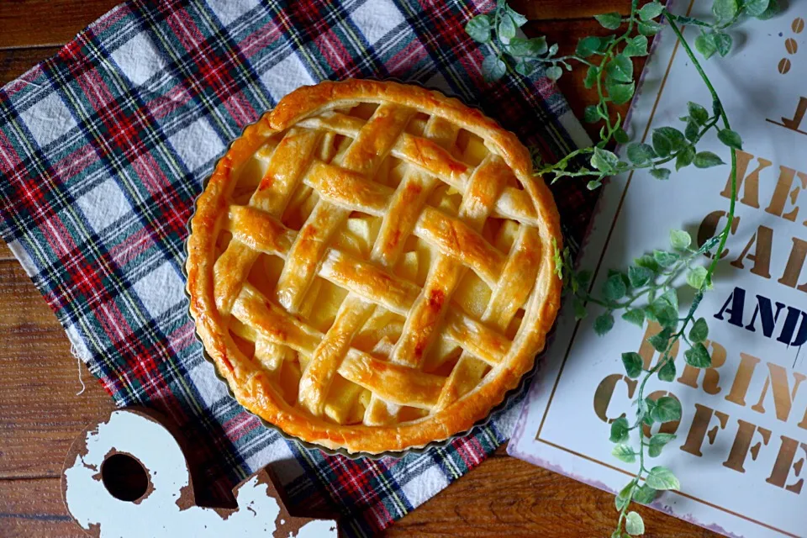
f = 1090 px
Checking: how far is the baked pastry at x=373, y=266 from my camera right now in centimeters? 59.8 cm
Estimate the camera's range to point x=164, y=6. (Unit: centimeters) 67.6 cm
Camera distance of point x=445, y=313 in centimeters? 60.4 cm
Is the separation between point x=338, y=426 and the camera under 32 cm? No
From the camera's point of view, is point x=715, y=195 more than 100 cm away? No
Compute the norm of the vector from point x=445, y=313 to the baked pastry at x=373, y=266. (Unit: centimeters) 4.7 cm
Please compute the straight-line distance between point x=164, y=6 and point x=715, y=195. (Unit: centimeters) 35.8 cm
